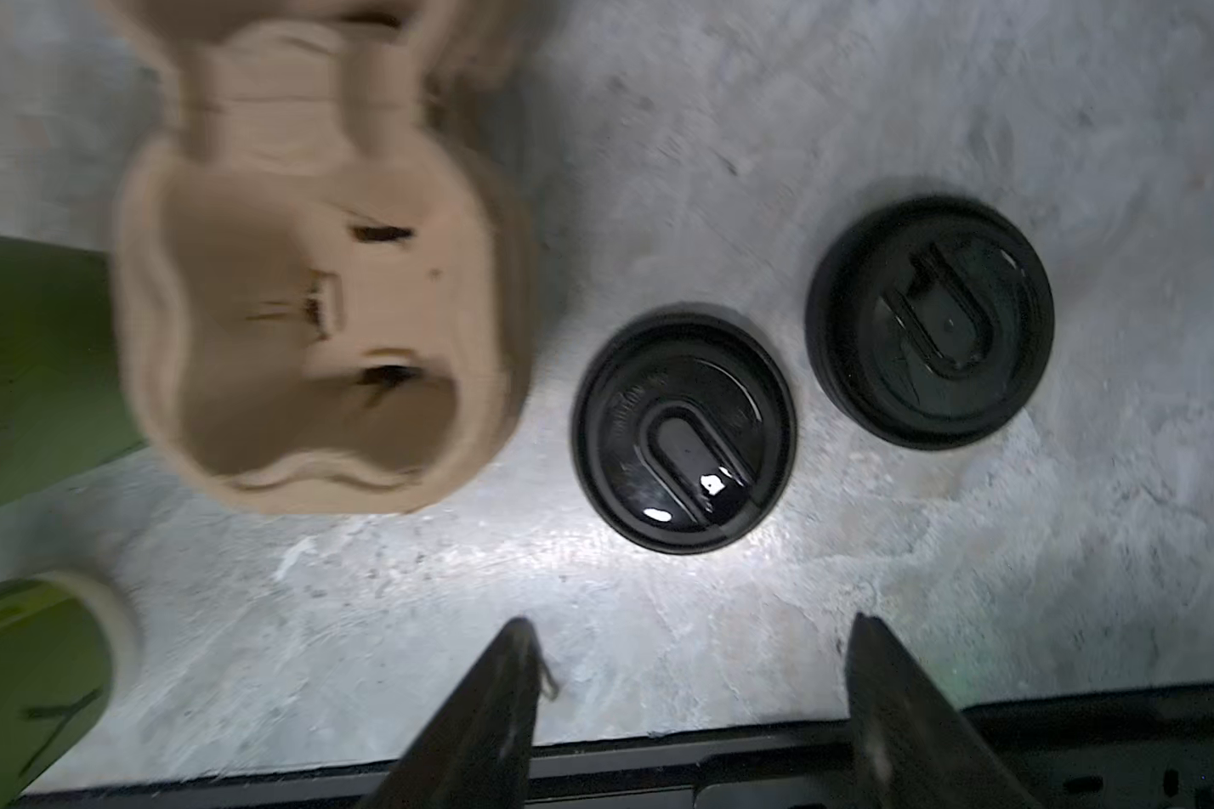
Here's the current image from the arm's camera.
If the box drawn around the black sip lid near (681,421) is expanded until it covers the lidless green cup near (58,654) too, which vertical edge of the box stays where it was, the left or right one? -> Right
Would you be wrong to say the lidless green cup is in neither the centre nor the left of the picture? -> Yes
